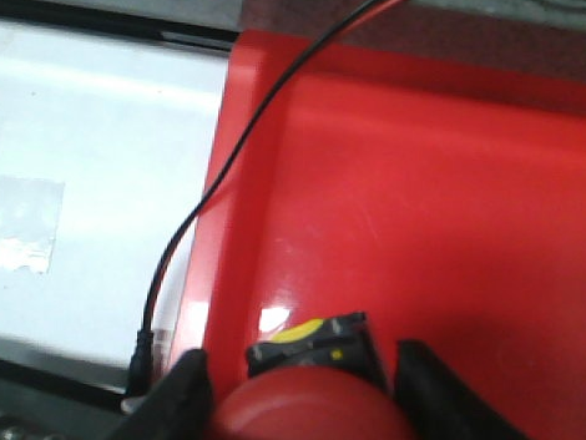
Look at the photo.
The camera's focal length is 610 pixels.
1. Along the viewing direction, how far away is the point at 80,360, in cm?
Roughly 25.8 cm.
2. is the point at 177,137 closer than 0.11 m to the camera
No.
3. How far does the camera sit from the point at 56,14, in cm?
Roughly 28.2 cm.
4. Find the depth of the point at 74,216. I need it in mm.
Roughly 270 mm.
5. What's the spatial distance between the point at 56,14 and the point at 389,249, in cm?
Roughly 18.3 cm.
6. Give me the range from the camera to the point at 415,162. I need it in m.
Roughly 0.265 m.
